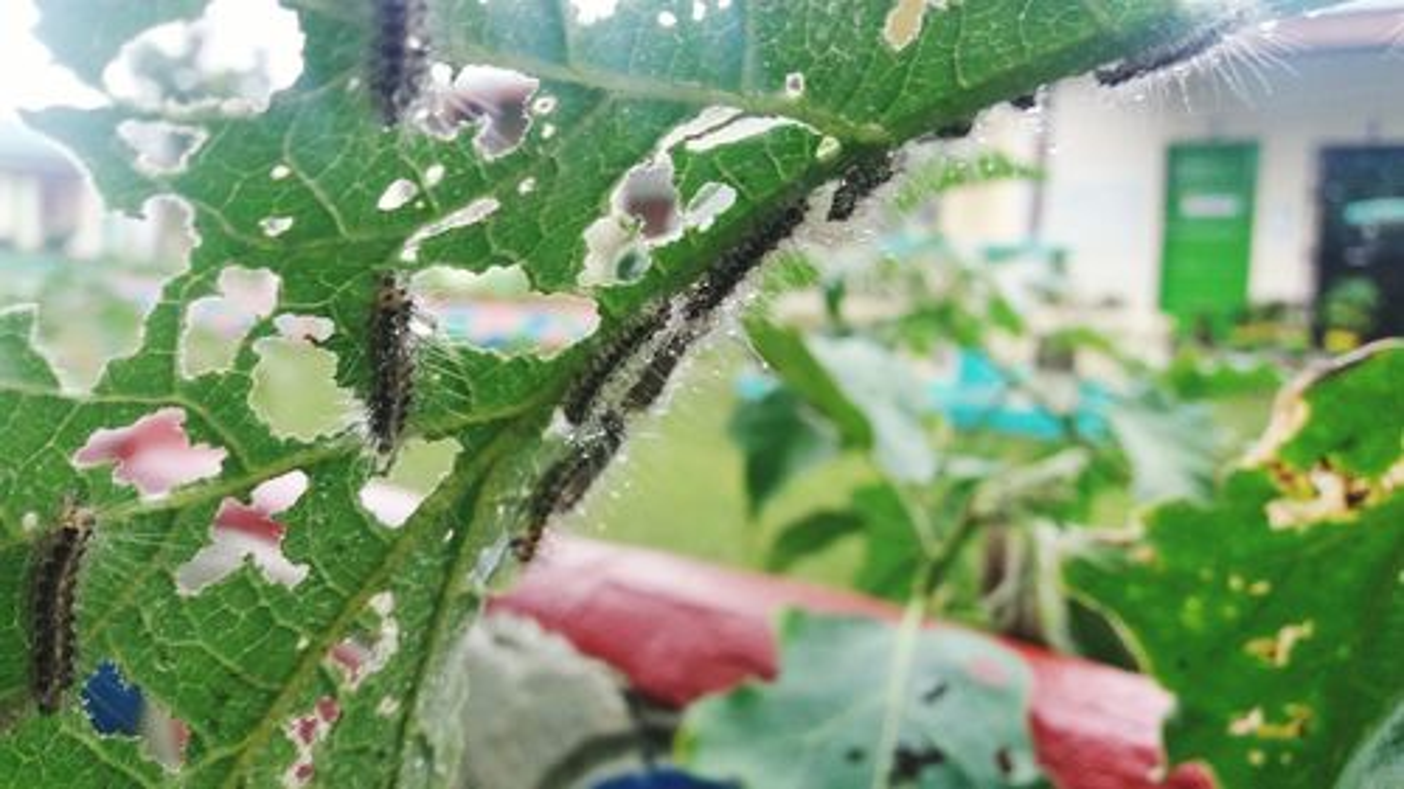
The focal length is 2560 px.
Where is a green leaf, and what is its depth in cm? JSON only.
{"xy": [883, 402], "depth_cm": 68.0}
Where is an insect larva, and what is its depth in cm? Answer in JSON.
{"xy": [57, 607], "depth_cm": 34.8}
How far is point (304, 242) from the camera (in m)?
0.344
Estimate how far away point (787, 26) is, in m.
0.338
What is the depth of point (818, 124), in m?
0.347
